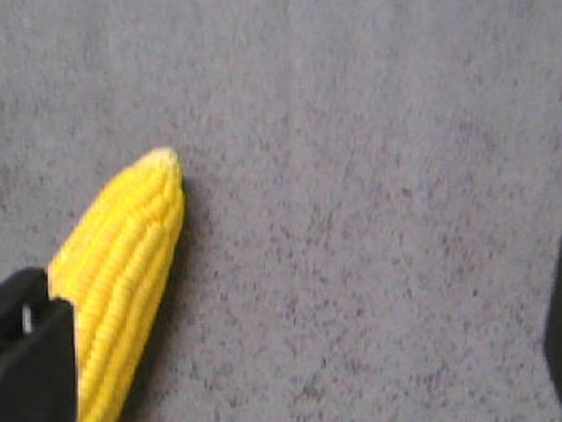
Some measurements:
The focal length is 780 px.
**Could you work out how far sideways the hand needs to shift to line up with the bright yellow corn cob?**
Left by 0.077 metres

